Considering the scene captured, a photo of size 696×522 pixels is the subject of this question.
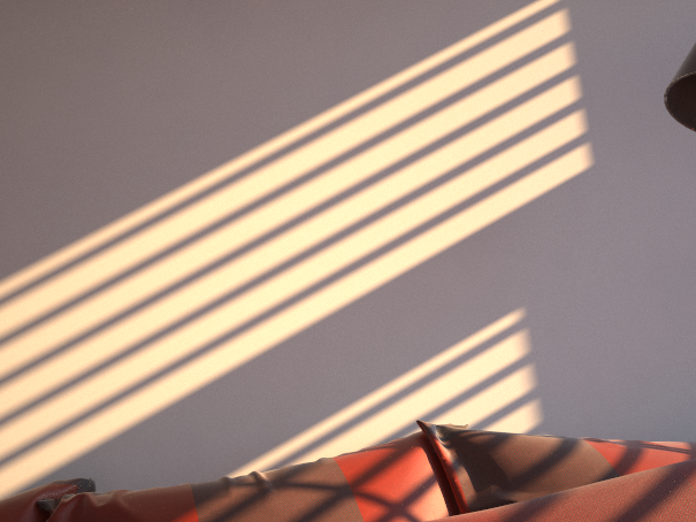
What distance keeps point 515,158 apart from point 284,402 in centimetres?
68

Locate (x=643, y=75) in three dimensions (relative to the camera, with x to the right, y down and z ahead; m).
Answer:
(0.61, -0.38, 2.18)

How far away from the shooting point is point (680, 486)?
57.8 inches

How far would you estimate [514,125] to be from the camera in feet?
6.94

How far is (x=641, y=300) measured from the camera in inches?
82.7

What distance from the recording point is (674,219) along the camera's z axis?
214 cm

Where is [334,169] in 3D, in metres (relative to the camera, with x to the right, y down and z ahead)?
(-0.03, -0.18, 2.03)

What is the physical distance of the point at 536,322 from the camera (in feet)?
6.74

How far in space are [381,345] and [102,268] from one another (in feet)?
1.83

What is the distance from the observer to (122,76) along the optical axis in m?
2.00

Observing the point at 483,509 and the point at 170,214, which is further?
the point at 170,214

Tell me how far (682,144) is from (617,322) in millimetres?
402

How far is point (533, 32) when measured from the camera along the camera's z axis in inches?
84.7

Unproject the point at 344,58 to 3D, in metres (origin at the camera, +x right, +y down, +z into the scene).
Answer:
(-0.01, -0.40, 2.08)

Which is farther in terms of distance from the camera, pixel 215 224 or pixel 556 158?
pixel 556 158

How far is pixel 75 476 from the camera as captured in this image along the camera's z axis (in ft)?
6.09

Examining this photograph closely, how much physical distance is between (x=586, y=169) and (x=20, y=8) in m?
1.16

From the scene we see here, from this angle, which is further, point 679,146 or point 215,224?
point 679,146

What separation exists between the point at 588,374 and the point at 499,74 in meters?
0.63

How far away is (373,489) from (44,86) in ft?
3.26

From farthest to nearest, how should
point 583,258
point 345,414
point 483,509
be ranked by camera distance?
point 583,258
point 345,414
point 483,509

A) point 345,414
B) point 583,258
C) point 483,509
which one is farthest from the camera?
point 583,258

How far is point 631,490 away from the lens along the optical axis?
147cm
